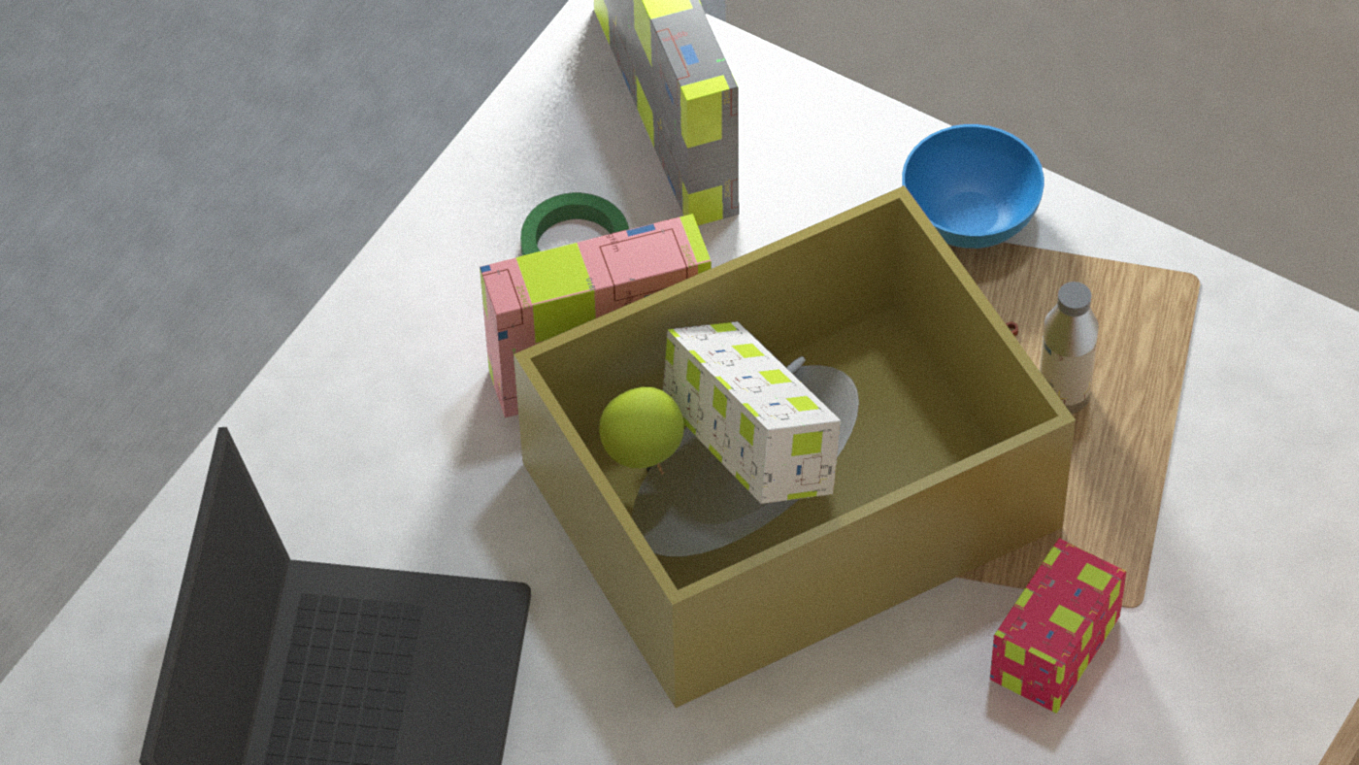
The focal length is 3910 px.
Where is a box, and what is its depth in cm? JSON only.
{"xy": [1057, 625], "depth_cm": 341.5}
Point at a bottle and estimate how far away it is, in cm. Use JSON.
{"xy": [1070, 346], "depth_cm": 355.2}
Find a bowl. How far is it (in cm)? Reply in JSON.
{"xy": [975, 183], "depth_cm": 379.4}
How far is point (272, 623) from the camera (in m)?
3.494
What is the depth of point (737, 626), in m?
3.405
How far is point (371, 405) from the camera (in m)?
3.659
